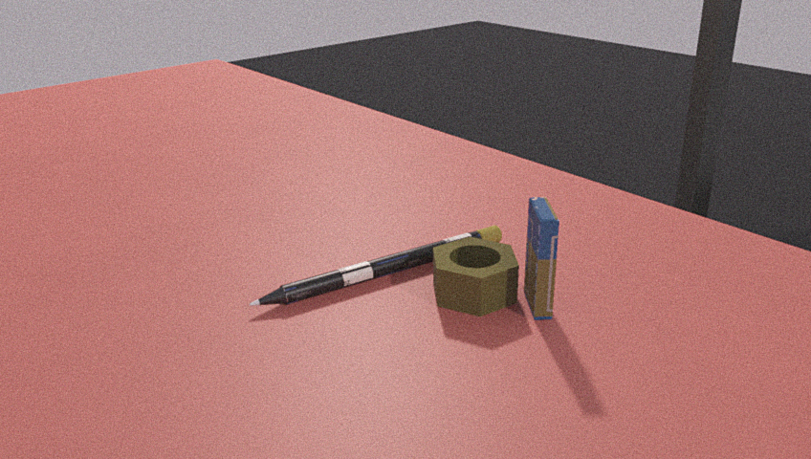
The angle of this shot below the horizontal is 25 deg.
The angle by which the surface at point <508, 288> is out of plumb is 0 deg.
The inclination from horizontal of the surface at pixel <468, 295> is 90 deg.
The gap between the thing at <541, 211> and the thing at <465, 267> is 0.005 meters.
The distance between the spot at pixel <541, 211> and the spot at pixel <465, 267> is 0.045 meters.
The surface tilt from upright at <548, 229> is 0 deg.
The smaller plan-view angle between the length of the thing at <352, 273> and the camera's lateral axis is 31 deg.
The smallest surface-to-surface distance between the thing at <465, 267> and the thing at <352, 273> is 0.017 meters.
